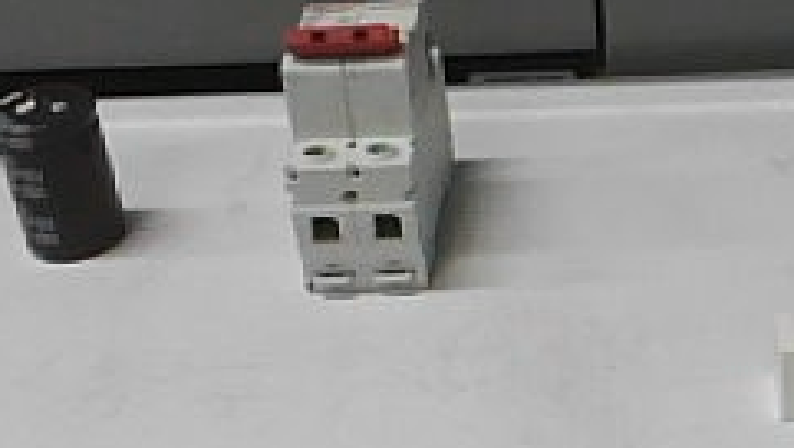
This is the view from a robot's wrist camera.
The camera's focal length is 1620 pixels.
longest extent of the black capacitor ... 0.05 m
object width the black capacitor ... 0.03 m
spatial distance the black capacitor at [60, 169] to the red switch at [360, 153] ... 0.09 m
